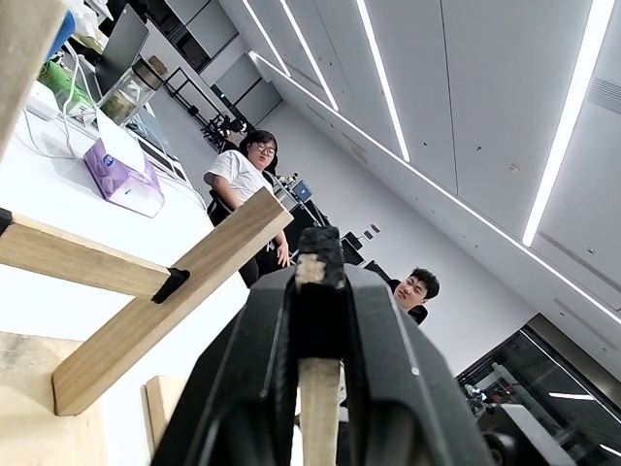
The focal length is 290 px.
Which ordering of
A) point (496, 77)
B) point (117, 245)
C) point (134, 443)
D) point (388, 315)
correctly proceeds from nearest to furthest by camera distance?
point (388, 315) < point (134, 443) < point (117, 245) < point (496, 77)

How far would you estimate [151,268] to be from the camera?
0.192 m

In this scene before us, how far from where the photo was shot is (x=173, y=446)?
47 mm

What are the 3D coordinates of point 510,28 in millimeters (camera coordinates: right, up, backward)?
(1278, 1490, -1924)

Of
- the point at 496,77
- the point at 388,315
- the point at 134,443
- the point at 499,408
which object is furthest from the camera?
the point at 496,77

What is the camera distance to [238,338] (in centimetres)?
6.4

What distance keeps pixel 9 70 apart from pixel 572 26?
2.505 m

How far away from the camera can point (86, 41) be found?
994mm

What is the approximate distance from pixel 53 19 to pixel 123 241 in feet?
1.316

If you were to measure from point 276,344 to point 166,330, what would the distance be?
18.7cm

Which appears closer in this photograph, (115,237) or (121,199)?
(115,237)

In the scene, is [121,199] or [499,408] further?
[121,199]

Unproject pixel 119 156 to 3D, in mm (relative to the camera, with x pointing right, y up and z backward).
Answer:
(-315, 156, -471)

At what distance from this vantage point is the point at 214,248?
0.224 metres

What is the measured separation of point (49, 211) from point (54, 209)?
1.1 centimetres

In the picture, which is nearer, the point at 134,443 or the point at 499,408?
the point at 499,408

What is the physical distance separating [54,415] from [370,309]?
24.2 centimetres

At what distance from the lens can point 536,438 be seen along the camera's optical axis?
13.5 centimetres

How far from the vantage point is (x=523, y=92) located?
85.91 inches

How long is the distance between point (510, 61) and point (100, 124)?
2.637 metres

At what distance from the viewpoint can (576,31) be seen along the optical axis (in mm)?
1626

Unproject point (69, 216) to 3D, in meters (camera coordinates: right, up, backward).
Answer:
(-0.320, 0.048, -0.380)

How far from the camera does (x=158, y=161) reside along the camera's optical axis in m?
0.804
